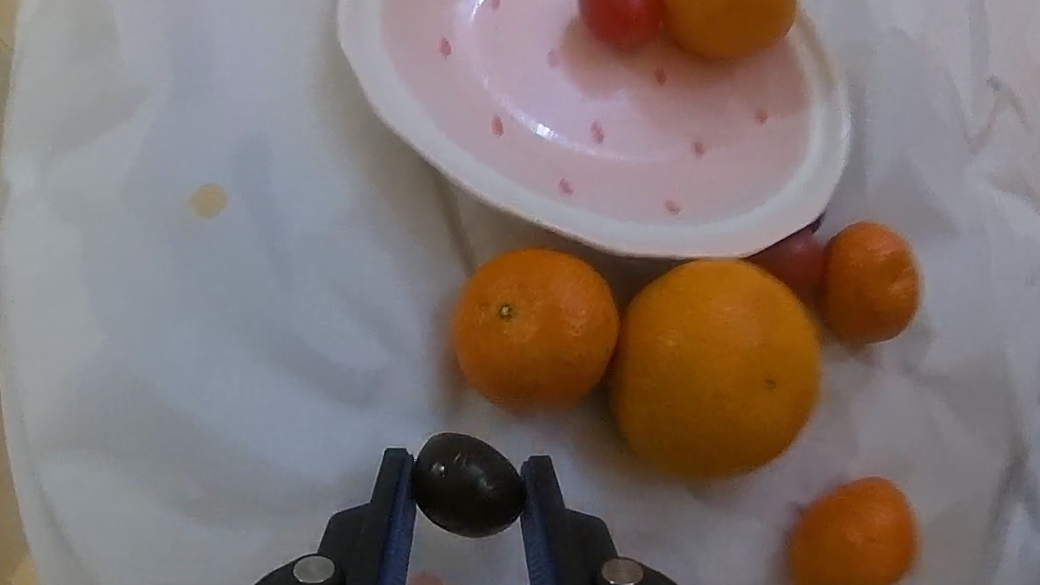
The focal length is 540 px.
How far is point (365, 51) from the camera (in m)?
0.150
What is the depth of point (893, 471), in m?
0.144
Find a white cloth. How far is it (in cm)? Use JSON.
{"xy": [185, 333], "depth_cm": 13.4}
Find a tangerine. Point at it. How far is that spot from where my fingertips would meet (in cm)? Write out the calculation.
Where the fingertips would meet: at (464, 474), depth ≈ 13.1 cm
Tangerine: at (536, 327), depth ≈ 12.9 cm
Forward = object depth − fingertip depth = 12.9 − 13.1 = -0.2 cm
Right of the fingertips ≈ 1.7 cm
Down from the fingertips ≈ -3.7 cm
Total distance = √(forward² + right² + down²) = √((-0.2)² + 1.7² + (-3.7)²) = 4.1 cm
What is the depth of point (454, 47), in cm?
17.7
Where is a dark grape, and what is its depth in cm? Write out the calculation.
Location: (469, 496)
Opposite edges: (417, 455), (516, 520)
Size in pixels = √((516 − 417)² + (520 − 455)²) = 118 px
True size ≈ 2.5 cm
Depth = focal length × true size / size in pixels = 540 × 2.5 / 118 = 11.4 cm
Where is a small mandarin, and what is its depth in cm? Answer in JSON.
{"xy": [872, 281], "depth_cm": 13.9}
